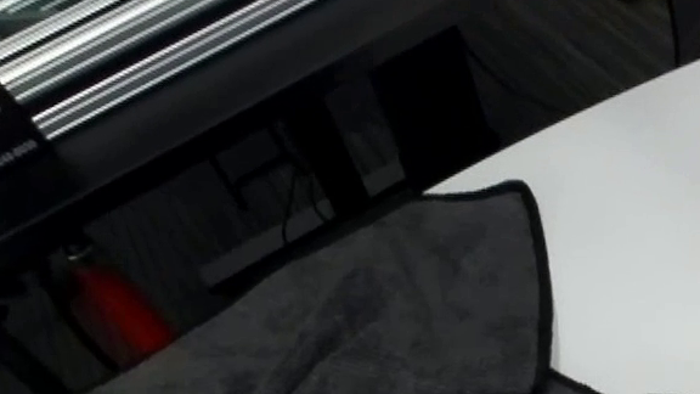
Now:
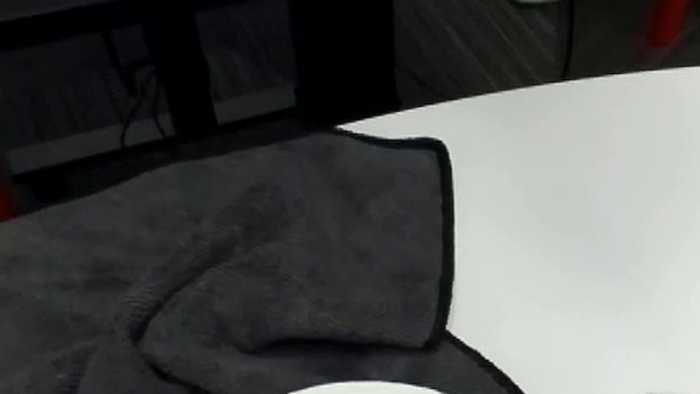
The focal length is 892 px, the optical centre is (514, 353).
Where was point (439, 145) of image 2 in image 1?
[521, 185]
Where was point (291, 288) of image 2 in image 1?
[393, 365]
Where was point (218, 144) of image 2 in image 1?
[373, 213]
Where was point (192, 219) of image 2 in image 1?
[308, 314]
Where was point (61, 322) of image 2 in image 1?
out of view
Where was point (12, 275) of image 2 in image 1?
out of view
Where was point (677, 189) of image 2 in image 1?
out of view
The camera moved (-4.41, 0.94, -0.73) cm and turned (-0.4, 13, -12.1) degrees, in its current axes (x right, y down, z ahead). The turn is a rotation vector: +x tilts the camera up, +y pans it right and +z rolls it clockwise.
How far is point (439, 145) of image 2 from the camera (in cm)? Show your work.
Same point in image 1: (521, 185)
Lens distortion: small
With the camera's turn undone = (521, 185) rotated by (0.4, -13, 12.1) degrees = (354, 159)
Parallax in x = 354 - 439 = -85 px
Pixels from centre = 354 - 514 = -160 px
Depth = (focal length · move right - pixels from centre · move ahead) / parallax = (892 · (-4.41) - (-160) · (-0.73)) / (-85) = (-3933.72 - 116.8) / (-85) = -4050.52 / (-85) = 47.7 cm
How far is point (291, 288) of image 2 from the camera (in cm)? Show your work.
Same point in image 1: (393, 365)
Lens distortion: small
With the camera's turn undone = (393, 365) rotated by (0.4, -13, 12.1) degrees = (179, 310)
Parallax in x = 179 - 291 = -112 px
Pixels from centre = 179 - 514 = -335 px
Depth = (focal length · move right - pixels from centre · move ahead) / parallax = (892 · (-4.41) - (-335) · (-0.73)) / (-112) = (-3933.72 - 244.55) / (-112) = -4178.27 / (-112) = 37.3 cm
